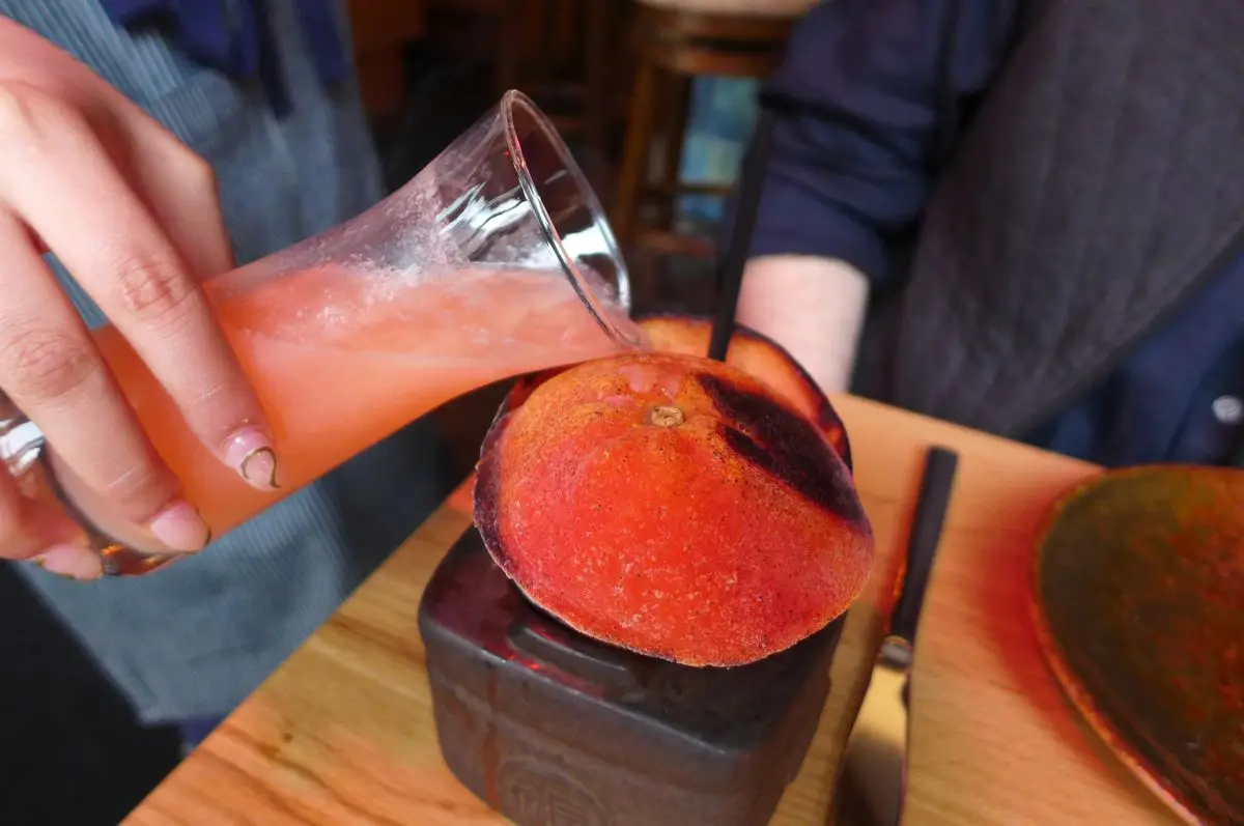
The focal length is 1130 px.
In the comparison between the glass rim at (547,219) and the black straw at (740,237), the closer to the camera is the glass rim.
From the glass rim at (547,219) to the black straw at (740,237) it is 7.3 cm.
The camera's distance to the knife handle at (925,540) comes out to 37.8 cm.
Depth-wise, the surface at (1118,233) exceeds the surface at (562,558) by 21.7 cm.
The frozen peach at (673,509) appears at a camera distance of 26.6 cm.
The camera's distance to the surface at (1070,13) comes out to 46.9 cm.
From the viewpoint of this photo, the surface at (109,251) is 26.2 cm away.
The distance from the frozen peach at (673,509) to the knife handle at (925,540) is 14.5 cm.
